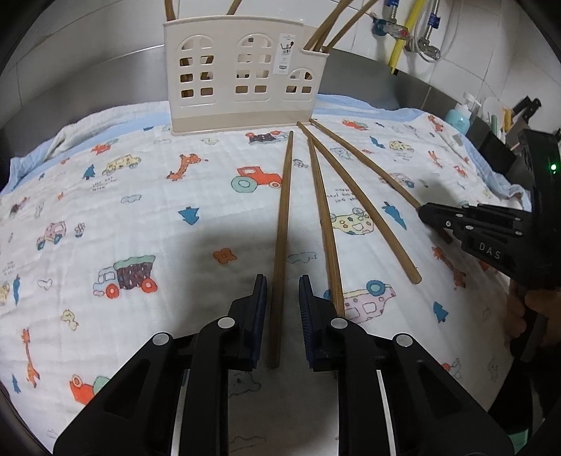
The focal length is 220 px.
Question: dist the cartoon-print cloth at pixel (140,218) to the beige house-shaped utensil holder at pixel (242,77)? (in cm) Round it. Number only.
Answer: 18

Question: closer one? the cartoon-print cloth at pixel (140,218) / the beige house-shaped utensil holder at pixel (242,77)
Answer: cartoon-print cloth

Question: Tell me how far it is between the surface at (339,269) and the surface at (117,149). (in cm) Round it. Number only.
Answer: 28

